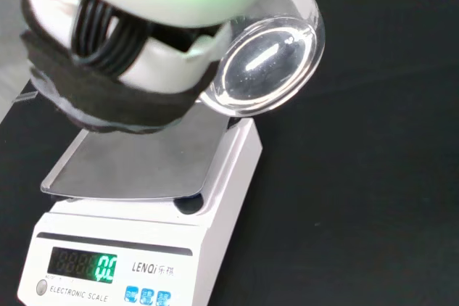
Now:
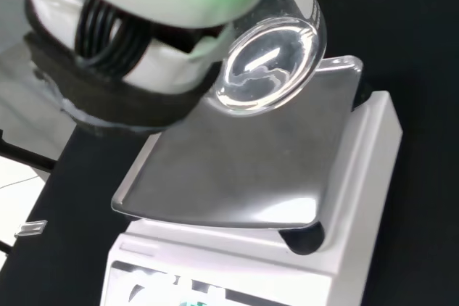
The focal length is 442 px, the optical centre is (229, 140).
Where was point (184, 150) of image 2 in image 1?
[102, 150]
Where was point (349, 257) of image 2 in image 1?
[218, 219]
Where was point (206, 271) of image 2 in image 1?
[116, 232]
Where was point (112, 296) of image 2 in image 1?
[34, 259]
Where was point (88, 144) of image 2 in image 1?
[3, 154]
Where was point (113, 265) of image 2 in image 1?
[38, 236]
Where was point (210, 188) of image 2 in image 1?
[123, 176]
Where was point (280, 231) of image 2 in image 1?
[174, 198]
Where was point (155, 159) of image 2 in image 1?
[77, 156]
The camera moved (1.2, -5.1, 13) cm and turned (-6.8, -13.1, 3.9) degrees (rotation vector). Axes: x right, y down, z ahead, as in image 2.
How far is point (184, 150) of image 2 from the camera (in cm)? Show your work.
Same point in image 1: (102, 150)
Lens distortion: small
Without the rotation = (102, 150) rotated by (6.8, 13.1, -3.9) degrees = (205, 103)
Parallax in y = 103 − 150 = -47 px
Pixels from centre = 103 − 140 = -37 px
Depth = (focal length × move down − pixels from centre × move ahead) ÷ parallax = (442 × (-5.1) − (-37) × 13) ÷ (-47) = (-2254.2 − (-481)) ÷ (-47) = -1773.2 ÷ (-47) = 37.7 cm
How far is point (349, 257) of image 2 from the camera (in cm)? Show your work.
Same point in image 1: (218, 219)
Lens distortion: small
Without the rotation = (218, 219) rotated by (6.8, 13.1, -3.9) degrees = (324, 164)
Parallax in y = 164 − 257 = -93 px
Pixels from centre = 164 − 140 = 24 px
Depth = (focal length × move down − pixels from centre × move ahead) ÷ parallax = (442 × (-5.1) − 24 × 13) ÷ (-93) = (-2254.2 − 312) ÷ (-93) = -2566.2 ÷ (-93) = 27.6 cm
